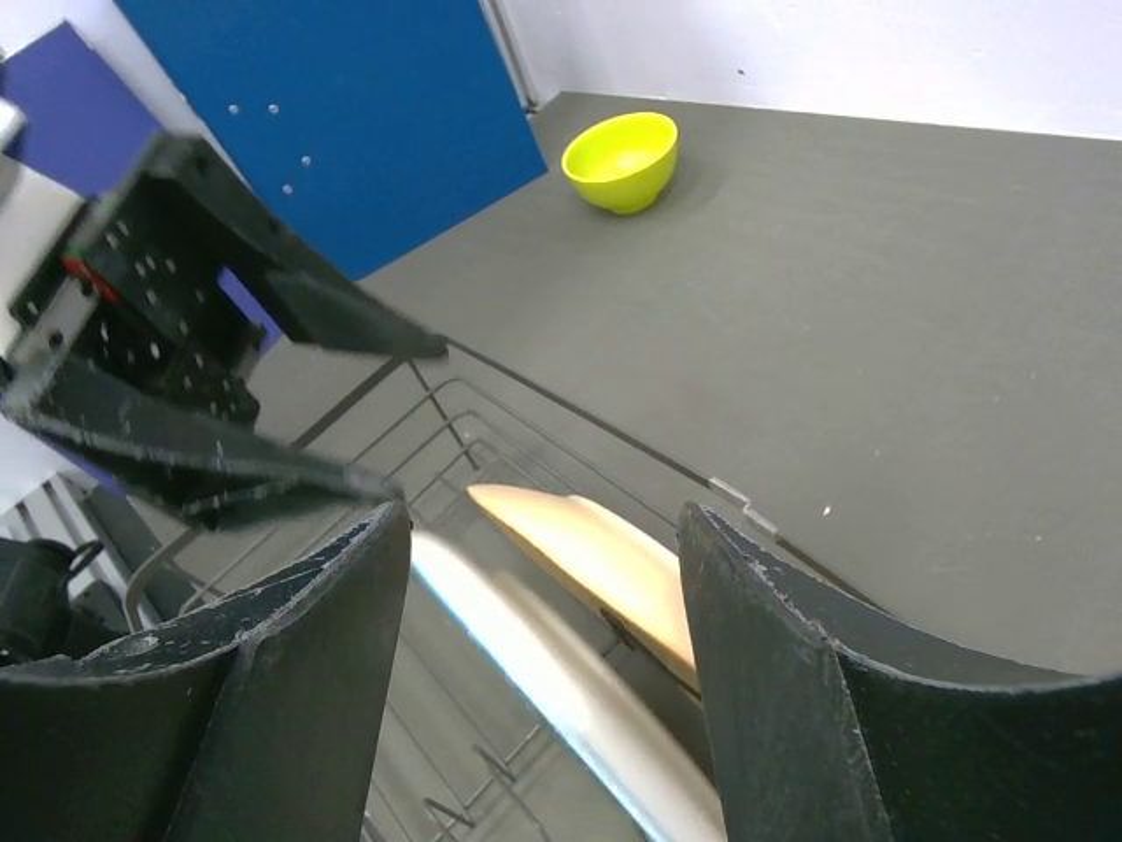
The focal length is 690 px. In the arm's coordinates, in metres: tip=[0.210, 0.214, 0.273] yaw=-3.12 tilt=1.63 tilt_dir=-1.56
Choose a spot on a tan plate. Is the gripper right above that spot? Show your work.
Tan plate: at (605, 560)
Going straight down, the gripper lands at: (716, 821)
Offset right in the image ≈ -0.001 m
Offset up in the image ≈ 0.028 m
Image right, in the arm's axes = (cos(yaw), sin(yaw)) = (cos(-3.12), sin(-3.12)) = (-1.000, -0.022)
Image up, in the arm's axes = (-sin(yaw), cos(yaw)) = (0.022, -1.000)
Move = offset right * image right + offset up * image up = -0.001 * (-1.000, -0.022) + 0.028 * (0.022, -1.000) = (0.002, -0.028) m
New position = tip + move = (0.210, 0.214) + (0.002, -0.028) = (0.212, 0.186) m
Distance to move = sqrt(0.002^2 + (-0.028)^2) = 0.028 m
Lined up (within 0.02 m)? 0.028 >= 0.02, so no
